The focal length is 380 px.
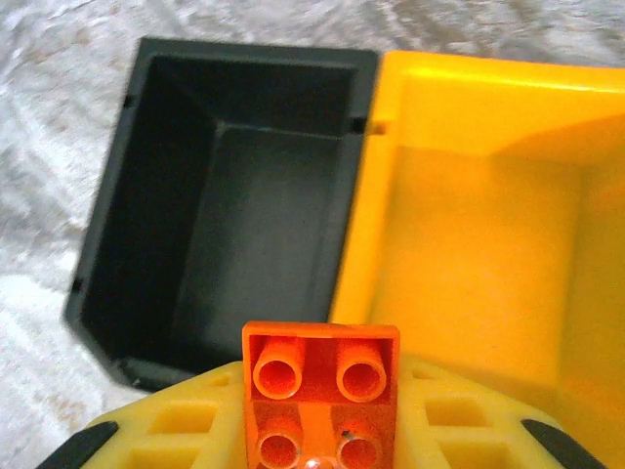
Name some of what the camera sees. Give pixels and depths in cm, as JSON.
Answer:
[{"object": "red-orange brick", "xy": [321, 377], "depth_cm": 7.7}, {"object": "black bin", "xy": [245, 225], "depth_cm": 24.1}, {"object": "orange-yellow bin", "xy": [488, 234], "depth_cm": 21.0}]

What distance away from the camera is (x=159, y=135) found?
20.0 centimetres

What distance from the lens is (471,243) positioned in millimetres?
211

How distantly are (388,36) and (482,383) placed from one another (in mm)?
215

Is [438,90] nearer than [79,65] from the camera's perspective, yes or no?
Yes

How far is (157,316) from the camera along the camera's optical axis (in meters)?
0.226

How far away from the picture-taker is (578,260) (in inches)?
7.60

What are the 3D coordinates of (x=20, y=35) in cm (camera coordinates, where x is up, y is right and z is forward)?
(16.3, -24.0, 31.0)

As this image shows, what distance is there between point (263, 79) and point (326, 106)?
0.115 ft

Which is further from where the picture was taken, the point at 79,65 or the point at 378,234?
the point at 79,65

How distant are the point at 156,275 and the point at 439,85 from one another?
17.7 cm

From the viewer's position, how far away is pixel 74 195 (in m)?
0.275

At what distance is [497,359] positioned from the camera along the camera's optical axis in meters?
0.200

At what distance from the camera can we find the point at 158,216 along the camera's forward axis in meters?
0.211

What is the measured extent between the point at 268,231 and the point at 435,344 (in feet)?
0.385

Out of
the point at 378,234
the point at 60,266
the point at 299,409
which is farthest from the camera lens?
the point at 60,266

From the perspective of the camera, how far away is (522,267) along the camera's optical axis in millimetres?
204

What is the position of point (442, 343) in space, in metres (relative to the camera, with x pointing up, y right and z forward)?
(-0.059, 0.070, 0.207)
